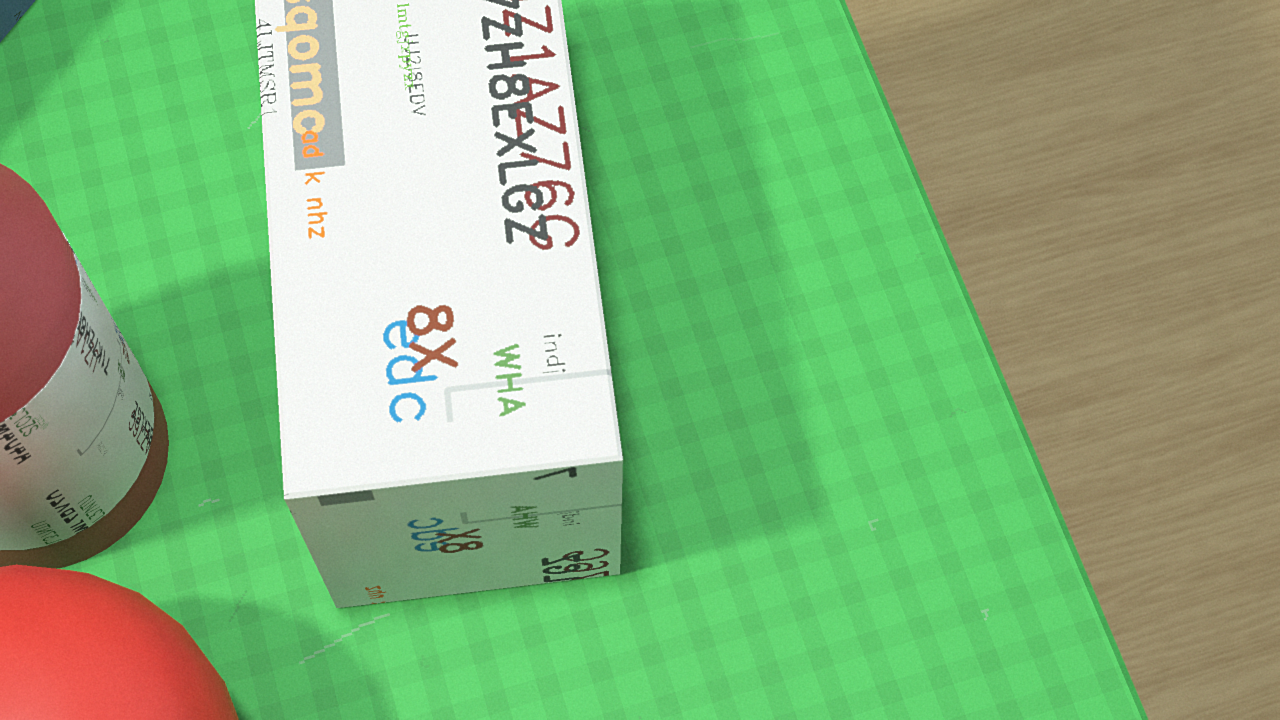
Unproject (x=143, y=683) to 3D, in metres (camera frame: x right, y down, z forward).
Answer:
(-0.085, 0.055, 0.323)

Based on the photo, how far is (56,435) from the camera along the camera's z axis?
0.347 meters

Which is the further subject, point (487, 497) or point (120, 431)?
point (120, 431)

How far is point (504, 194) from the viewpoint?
0.353 meters

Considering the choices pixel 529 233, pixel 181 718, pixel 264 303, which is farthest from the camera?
pixel 264 303

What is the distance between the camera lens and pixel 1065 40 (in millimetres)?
1489

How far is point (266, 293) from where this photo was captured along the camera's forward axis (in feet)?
1.386

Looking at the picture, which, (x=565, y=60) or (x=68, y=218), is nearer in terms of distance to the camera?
(x=565, y=60)

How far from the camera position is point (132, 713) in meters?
0.318

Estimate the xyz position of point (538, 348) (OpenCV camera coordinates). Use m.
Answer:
(-0.018, -0.002, 0.341)

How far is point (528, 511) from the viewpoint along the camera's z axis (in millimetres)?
352

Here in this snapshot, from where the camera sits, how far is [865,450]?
410 millimetres

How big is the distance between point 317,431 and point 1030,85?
1216 millimetres

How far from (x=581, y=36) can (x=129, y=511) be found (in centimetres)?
15.3

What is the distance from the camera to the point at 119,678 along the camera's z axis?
1.052 feet

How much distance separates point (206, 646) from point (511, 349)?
103mm

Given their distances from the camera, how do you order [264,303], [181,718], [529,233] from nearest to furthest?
1. [181,718]
2. [529,233]
3. [264,303]

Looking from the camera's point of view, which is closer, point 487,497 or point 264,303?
point 487,497

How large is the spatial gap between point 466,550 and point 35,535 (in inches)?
3.42

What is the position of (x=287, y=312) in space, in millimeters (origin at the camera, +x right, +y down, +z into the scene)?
(-64, -9, 343)

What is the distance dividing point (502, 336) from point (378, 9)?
7.4 centimetres

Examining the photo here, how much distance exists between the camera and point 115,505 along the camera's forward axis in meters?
0.387

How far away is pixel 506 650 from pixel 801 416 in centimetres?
8.2
